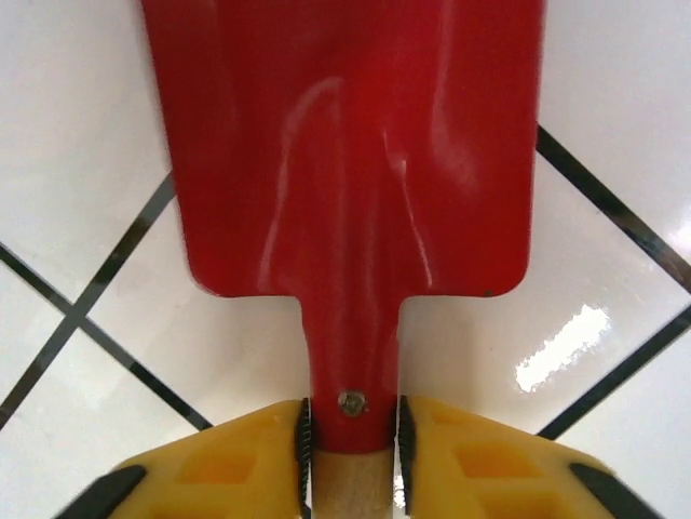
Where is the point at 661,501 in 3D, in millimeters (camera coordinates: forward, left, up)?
(95, -71, -53)

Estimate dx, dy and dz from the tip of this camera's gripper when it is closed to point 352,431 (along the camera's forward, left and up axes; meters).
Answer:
(-0.010, 0.001, 0.002)

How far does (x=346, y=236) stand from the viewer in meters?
0.075

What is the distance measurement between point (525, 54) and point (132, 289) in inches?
3.71

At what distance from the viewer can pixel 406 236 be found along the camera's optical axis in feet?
0.250

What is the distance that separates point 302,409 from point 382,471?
0.020 m

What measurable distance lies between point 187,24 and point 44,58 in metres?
0.046

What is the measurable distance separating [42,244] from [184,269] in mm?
36

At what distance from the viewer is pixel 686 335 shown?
0.286 feet

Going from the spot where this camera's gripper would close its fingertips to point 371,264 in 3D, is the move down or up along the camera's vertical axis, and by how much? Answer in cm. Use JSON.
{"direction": "up", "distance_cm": 3.4}

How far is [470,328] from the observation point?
9.2cm

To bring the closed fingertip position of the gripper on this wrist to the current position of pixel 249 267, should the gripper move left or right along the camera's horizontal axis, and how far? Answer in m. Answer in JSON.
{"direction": "left", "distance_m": 0.020}

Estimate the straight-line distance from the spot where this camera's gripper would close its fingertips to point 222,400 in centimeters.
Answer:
3.3

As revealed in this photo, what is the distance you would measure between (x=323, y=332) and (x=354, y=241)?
0.018m

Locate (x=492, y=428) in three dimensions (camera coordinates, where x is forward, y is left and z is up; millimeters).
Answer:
(74, -26, -29)

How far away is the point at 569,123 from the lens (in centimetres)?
8.2

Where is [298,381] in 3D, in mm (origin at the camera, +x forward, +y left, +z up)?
(99, 11, -27)

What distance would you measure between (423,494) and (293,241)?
49mm

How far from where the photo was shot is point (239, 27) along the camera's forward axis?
0.068 meters

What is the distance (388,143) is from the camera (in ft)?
0.236

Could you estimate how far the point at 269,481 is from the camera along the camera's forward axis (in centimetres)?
6.1

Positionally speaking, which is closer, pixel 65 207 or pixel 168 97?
pixel 168 97

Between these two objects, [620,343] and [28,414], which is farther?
[28,414]

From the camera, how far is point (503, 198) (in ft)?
0.249
